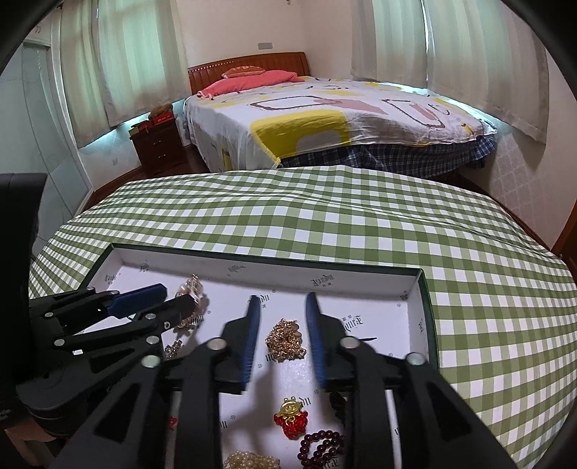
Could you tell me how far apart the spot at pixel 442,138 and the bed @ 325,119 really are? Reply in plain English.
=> Looks like 0.530 m.
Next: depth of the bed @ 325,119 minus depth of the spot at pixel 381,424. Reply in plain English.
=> Approximately 0.359 m.
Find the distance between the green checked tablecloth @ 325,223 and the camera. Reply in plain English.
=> 0.231 m from the camera.
